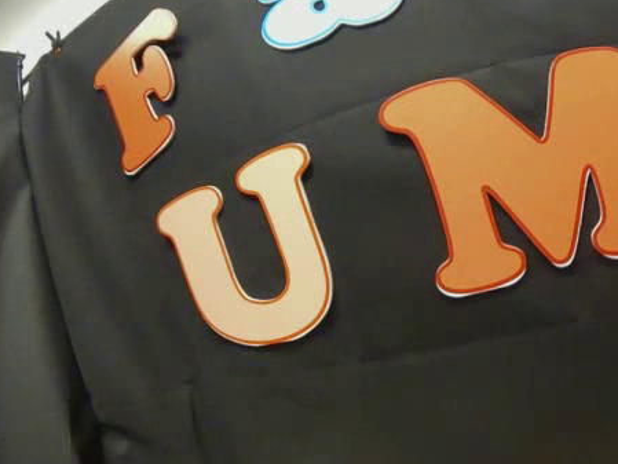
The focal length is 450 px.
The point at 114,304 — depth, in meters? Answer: 0.740
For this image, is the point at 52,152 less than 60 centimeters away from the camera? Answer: no
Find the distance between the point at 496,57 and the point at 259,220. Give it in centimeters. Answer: 40.6
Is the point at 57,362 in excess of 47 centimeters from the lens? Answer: yes
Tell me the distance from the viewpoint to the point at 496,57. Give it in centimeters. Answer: 48.4
